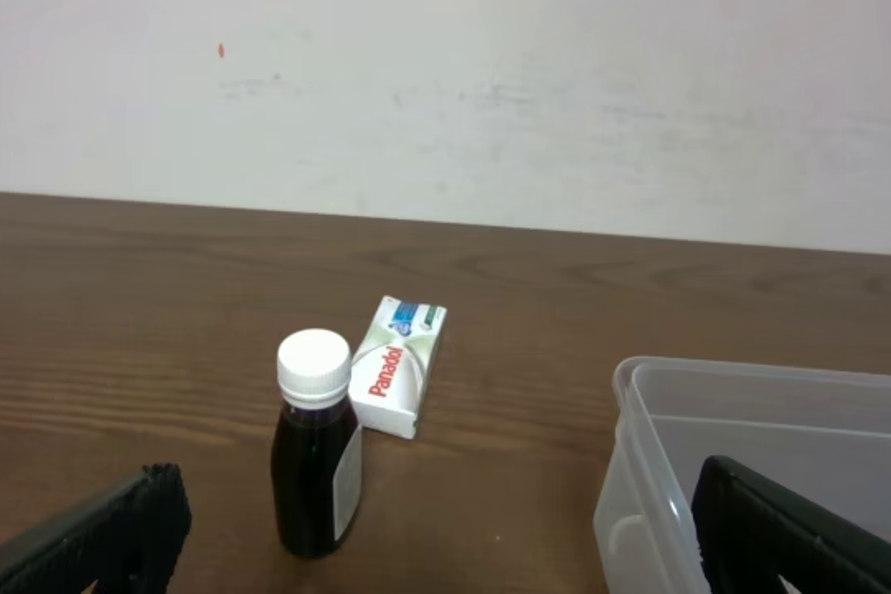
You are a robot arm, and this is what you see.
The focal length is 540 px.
Q: Relative to my gripper, is the container @ (843,434) on the left or the right? Reply in plain English.
A: Relative to my fingers, the container @ (843,434) is on my right.
Q: How far to go forward till I'm level with the white cap @ (312,352)? Use cm. A rough figure will do. Reply in plain English.
A: Along the tool axis, the white cap @ (312,352) sits beyond the tool tip by 12 centimetres.
Q: Looking at this frame, how far are the fingertips from the bottle @ (315,452)? Use cm. A rough figure will do. Reply in plain English.
A: The distance separating the bottle @ (315,452) from the fingertips is 14 centimetres.
